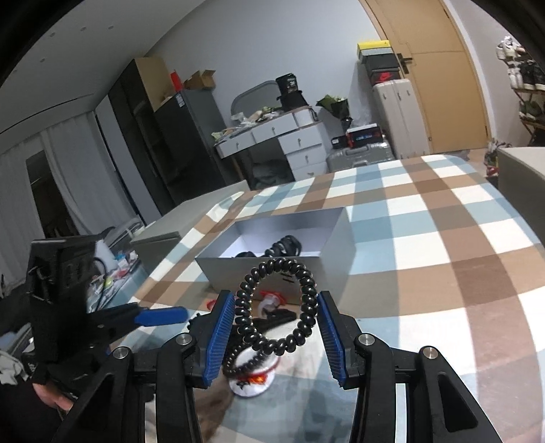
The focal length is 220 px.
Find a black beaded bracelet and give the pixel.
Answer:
(276, 305)

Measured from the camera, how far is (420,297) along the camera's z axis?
0.164 meters

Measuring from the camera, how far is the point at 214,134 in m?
2.073

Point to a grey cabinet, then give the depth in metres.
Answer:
(170, 233), 0.576 metres

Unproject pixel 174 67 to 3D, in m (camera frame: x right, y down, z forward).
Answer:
(-1.235, -1.985, 2.126)

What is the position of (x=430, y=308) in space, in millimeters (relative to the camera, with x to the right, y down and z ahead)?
(138, 73, 147)

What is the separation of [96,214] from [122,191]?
541 mm

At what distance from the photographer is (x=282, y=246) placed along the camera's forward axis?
26.7 cm

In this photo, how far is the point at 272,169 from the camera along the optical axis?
212.2 centimetres

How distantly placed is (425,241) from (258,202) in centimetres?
48.4

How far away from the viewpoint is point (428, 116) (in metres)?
1.551

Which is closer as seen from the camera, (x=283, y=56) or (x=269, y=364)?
(x=269, y=364)

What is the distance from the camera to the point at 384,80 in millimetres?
1287

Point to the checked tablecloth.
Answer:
[433, 248]

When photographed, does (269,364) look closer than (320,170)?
Yes

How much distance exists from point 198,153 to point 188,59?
1.332 meters

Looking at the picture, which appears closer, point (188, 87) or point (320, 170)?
point (320, 170)

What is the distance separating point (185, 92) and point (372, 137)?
1.756 m

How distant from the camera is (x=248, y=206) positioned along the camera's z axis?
2.135ft

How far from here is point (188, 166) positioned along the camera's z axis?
2211 millimetres

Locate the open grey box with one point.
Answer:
(328, 261)
